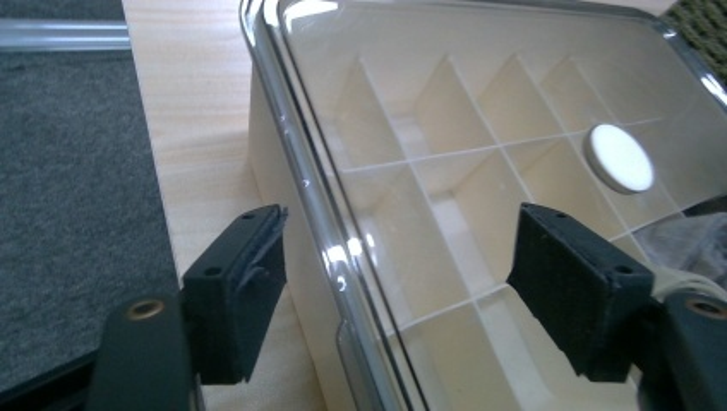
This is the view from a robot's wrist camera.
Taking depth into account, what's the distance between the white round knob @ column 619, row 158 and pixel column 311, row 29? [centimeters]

About 14.7 cm, straight-line.

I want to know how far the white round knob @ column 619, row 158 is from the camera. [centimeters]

Looks like 16.4 cm.

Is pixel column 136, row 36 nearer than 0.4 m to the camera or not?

yes

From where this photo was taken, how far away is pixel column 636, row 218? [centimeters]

About 23.9 cm.

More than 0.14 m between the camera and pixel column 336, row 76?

yes

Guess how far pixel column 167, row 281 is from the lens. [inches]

Pixel column 167, row 281 sits about 28.8 in away.

